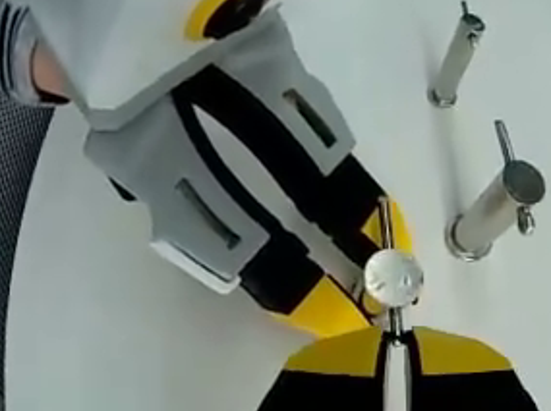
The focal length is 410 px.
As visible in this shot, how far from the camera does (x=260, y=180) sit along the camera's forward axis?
0.213 meters

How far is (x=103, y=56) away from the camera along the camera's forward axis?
84 mm

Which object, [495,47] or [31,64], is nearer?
[31,64]

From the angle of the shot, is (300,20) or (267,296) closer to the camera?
(267,296)

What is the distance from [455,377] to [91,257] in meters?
0.182

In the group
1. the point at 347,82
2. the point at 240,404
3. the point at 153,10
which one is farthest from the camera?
the point at 347,82

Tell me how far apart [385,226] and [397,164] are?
2.85 inches

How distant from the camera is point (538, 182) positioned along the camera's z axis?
0.131 metres

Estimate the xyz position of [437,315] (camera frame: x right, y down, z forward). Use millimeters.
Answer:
(74, 54, 178)

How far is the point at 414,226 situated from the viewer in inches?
7.78

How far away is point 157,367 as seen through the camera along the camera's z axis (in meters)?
0.178

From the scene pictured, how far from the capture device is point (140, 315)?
18.8 cm

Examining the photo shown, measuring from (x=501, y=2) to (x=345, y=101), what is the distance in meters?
0.179

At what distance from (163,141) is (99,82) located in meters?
0.036

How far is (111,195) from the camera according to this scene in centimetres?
21.5

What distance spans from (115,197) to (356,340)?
159mm

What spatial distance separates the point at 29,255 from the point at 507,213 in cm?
24.0

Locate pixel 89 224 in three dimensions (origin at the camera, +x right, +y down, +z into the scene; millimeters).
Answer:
(-102, 13, 208)

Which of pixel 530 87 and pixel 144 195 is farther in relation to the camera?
pixel 530 87

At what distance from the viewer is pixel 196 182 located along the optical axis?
129 mm

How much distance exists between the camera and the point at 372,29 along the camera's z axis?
0.255 meters

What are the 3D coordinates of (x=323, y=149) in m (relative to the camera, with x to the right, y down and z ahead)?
(0.017, -0.020, 0.147)

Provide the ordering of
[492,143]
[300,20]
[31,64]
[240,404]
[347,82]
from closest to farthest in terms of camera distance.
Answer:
[31,64] < [240,404] < [492,143] < [347,82] < [300,20]
